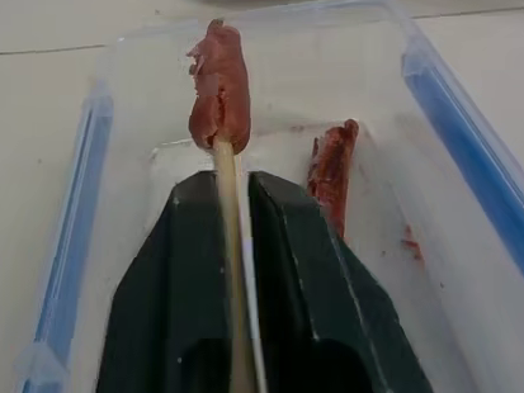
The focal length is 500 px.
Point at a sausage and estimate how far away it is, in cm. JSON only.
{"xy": [221, 114], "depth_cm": 11.8}
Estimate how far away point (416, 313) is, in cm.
16.9
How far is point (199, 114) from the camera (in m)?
0.12
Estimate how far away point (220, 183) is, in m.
0.10
